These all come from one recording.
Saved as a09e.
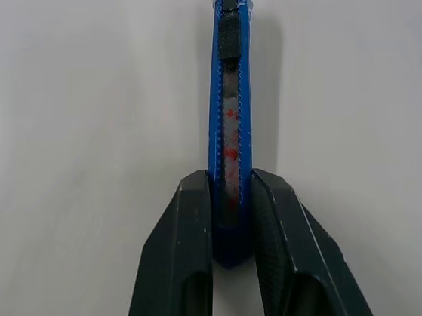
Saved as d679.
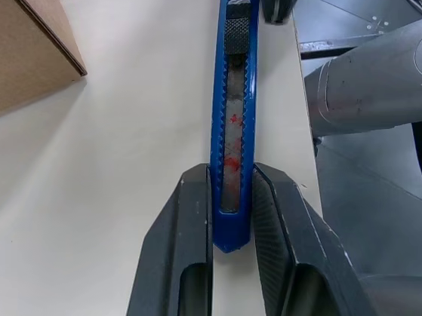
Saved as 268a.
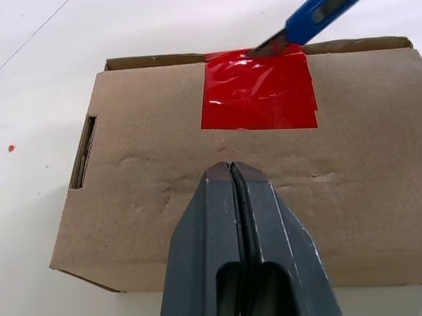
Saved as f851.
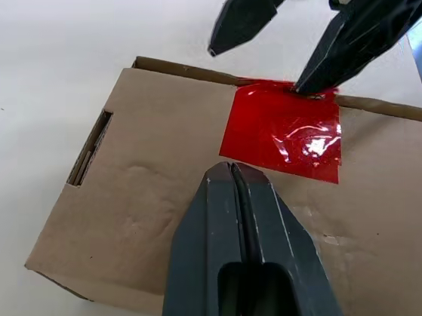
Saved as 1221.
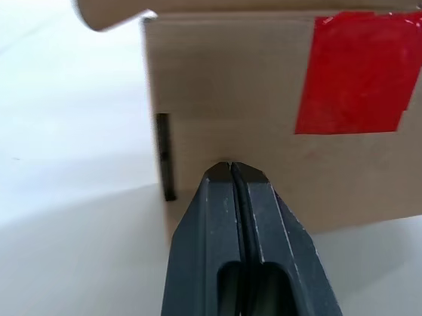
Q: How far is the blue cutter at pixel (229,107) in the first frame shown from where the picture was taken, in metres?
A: Its depth is about 0.100 m.
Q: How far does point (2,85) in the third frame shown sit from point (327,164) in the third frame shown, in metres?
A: About 0.288 m, straight-line.
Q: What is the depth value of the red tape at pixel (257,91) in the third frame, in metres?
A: Estimated at 0.124 m.
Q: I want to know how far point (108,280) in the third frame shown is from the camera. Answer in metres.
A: About 0.110 m.
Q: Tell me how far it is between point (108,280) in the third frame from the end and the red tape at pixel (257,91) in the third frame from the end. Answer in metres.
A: The distance is about 0.094 m.
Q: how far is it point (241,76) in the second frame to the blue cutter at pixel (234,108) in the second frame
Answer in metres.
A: I'd say 0.013 m.
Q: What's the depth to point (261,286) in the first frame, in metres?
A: Approximately 0.075 m.
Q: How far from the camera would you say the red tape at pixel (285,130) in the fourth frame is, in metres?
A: 0.115 m or so.
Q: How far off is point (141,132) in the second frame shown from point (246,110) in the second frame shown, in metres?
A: Straight line: 0.045 m.
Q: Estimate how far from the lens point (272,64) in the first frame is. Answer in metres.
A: 0.126 m.
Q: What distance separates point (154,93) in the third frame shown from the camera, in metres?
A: Approximately 0.129 m.
